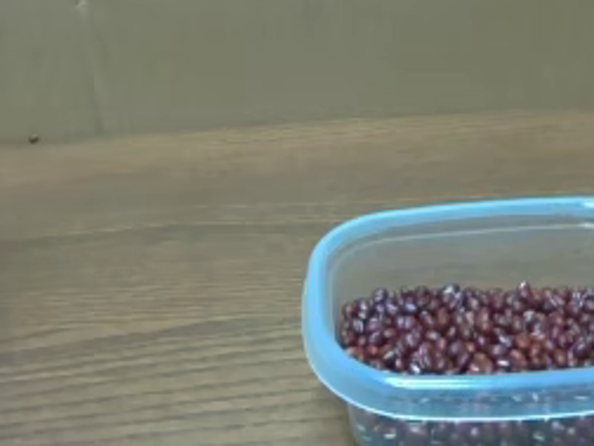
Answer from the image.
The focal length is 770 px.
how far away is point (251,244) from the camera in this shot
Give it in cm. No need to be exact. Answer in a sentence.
Looking through the camera, point (251,244) is about 48 cm away.
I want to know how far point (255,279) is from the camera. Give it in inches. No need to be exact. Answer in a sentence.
The camera sees point (255,279) at a depth of 17 in.
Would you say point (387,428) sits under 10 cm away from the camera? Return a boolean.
false
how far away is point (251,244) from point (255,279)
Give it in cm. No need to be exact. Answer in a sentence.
Between point (255,279) and point (251,244), the distance is 4 cm.
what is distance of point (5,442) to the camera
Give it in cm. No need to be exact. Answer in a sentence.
The depth of point (5,442) is 35 cm.
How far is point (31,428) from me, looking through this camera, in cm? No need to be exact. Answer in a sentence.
In this image, the depth of point (31,428) is roughly 36 cm.
